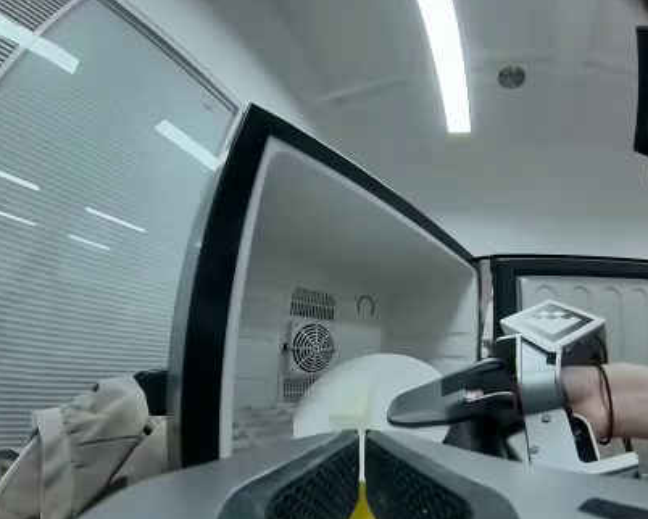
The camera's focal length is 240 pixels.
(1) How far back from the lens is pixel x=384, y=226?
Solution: The depth is 0.27 metres.
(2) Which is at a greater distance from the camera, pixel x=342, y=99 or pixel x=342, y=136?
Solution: That's pixel x=342, y=136.
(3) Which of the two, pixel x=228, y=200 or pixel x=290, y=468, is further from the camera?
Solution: That's pixel x=228, y=200.
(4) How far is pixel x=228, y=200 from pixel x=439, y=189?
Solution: 3.05 metres
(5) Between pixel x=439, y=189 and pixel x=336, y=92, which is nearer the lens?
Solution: Pixel x=336, y=92 is the nearer one.
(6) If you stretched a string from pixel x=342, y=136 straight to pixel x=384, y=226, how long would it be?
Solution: I get 2.86 metres.
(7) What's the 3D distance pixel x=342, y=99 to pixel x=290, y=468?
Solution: Straight line: 2.91 metres.
